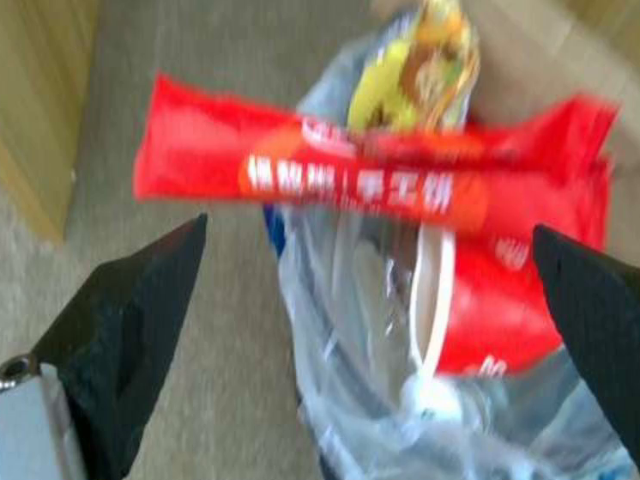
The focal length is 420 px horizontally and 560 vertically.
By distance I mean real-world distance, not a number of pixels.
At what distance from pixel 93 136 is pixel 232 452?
34.6 centimetres

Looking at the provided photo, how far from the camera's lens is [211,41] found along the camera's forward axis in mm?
630

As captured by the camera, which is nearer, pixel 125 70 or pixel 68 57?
pixel 68 57

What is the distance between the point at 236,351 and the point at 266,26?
39.0 cm

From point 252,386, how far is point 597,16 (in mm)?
547

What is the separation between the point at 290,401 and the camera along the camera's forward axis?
466 mm

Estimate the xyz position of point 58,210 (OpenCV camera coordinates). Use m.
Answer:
(-0.296, -0.025, 0.482)

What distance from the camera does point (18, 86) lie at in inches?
16.04

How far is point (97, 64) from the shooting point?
23.04 inches

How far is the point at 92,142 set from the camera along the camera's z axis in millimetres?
540

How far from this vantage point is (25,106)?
0.42 m

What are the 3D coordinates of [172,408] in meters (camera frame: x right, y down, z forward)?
(-0.155, 0.133, 0.446)

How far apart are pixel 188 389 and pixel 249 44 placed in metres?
0.39

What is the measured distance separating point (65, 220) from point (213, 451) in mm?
266

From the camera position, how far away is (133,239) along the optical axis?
1.650 feet

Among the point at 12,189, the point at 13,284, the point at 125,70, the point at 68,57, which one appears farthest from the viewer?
the point at 125,70

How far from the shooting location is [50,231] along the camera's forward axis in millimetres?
473

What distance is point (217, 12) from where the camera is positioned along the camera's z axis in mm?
654

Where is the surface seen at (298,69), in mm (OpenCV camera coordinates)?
(-33, -194, 635)

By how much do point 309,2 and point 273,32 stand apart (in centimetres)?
8.4

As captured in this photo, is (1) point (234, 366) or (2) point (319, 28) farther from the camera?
(2) point (319, 28)

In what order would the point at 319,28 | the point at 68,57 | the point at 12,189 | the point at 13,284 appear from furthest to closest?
the point at 319,28 → the point at 68,57 → the point at 13,284 → the point at 12,189

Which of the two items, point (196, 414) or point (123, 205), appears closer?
point (196, 414)
